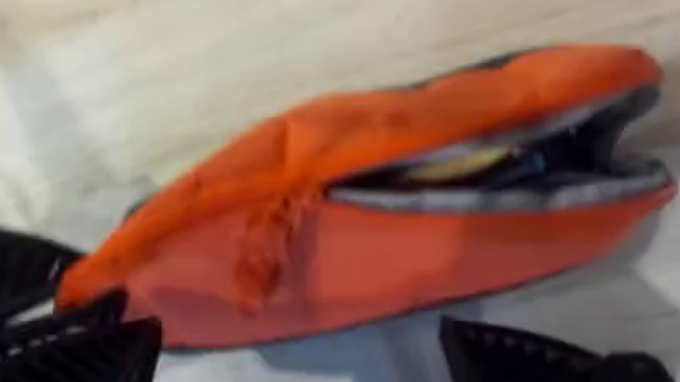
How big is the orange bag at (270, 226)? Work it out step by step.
Real span ≈ 18.8 cm
Edges: (62, 277), (613, 144)
Span in the image = √((613 − 62)² + (277 − 144)²) = 567 px
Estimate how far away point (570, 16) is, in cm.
24.3
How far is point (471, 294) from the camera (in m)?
0.242
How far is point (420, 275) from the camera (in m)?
0.213
